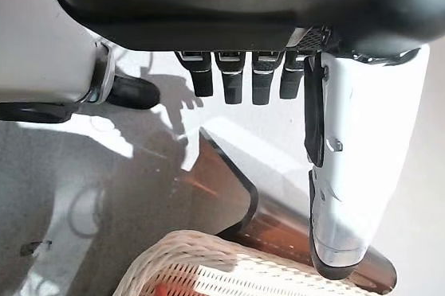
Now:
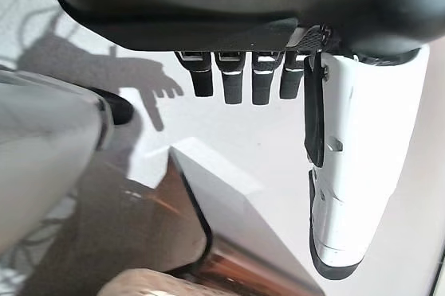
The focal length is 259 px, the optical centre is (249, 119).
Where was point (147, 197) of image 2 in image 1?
[184, 180]
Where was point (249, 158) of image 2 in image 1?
[283, 135]
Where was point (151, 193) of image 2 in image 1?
[188, 176]
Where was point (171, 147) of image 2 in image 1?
[201, 128]
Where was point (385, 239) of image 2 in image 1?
[441, 215]
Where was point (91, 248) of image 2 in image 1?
[135, 234]
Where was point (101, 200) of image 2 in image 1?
[140, 185]
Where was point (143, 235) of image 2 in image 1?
[184, 218]
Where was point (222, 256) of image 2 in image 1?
[269, 215]
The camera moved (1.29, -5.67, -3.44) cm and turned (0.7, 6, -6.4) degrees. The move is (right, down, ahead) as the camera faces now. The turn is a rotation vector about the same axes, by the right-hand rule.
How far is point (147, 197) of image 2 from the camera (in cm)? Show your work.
Match in image 1: (184, 180)
Lens distortion: small
Without the rotation = (184, 180) rotated by (-0.7, -6, 6.4) degrees = (147, 176)
Disparity in y = 176 − 197 = -21 px
Pixels from centre = 176 − 119 = 57 px
Depth = (focal length × move down − pixels from centre × move ahead) / disparity = (259 × (-5.67) − 57 × (-3.44)) / (-21) = (-1468.53 − (-196.08)) / (-21) = -1272.45 / (-21) = 60.6 cm
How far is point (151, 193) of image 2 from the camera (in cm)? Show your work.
Match in image 1: (188, 176)
Lens distortion: small
Without the rotation = (188, 176) rotated by (-0.7, -6, 6.4) degrees = (152, 172)
Disparity in y = 172 − 193 = -21 px
Pixels from centre = 172 − 119 = 53 px
Depth = (focal length × move down − pixels from centre × move ahead) / disparity = (259 × (-5.67) − 53 × (-3.44)) / (-21) = (-1468.53 − (-182.32)) / (-21) = -1286.21 / (-21) = 61.2 cm
